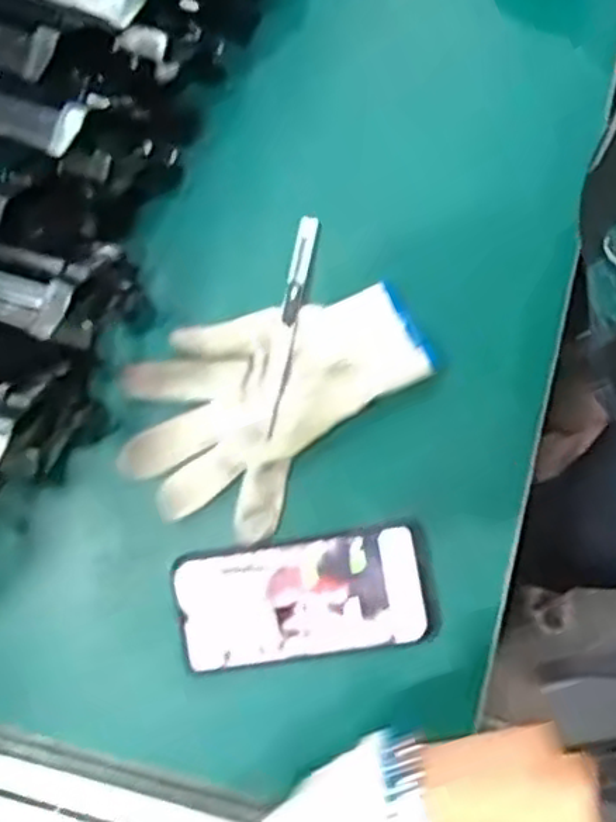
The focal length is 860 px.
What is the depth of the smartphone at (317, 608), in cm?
55.8
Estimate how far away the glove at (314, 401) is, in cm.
56.5
